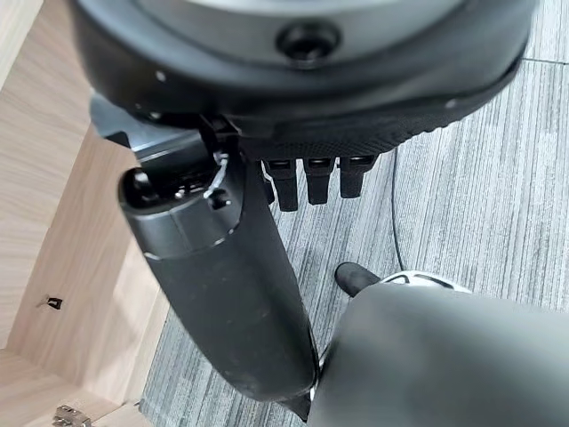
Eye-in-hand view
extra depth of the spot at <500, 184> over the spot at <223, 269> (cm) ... 39.9
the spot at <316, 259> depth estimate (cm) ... 48.9
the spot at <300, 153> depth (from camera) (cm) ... 7.4
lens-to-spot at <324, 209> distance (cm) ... 50.7
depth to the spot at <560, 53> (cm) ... 47.5
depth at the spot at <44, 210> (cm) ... 45.3
